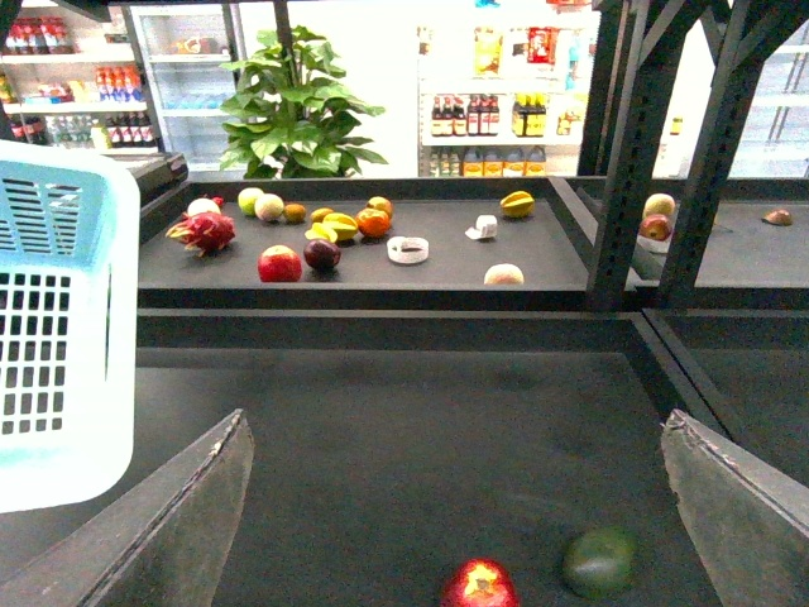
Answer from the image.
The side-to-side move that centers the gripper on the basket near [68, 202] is 292 millimetres left.
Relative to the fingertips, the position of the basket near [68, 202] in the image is higher.
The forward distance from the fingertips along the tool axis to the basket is 330 millimetres.
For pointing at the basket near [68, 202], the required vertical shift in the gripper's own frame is down.
